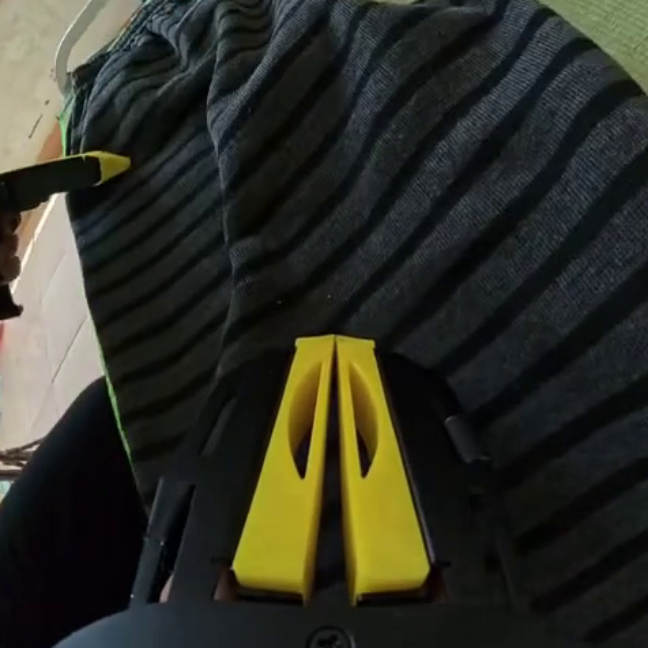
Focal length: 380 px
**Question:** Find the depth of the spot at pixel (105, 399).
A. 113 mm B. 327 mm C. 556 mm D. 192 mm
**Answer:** B

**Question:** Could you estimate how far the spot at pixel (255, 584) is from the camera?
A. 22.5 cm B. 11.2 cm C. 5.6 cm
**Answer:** C

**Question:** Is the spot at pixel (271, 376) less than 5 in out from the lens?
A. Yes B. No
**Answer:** A

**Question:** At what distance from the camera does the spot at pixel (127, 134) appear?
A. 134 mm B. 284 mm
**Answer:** B

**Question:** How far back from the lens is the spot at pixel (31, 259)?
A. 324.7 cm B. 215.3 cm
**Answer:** B

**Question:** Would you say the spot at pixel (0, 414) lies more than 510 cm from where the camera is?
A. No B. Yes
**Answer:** A

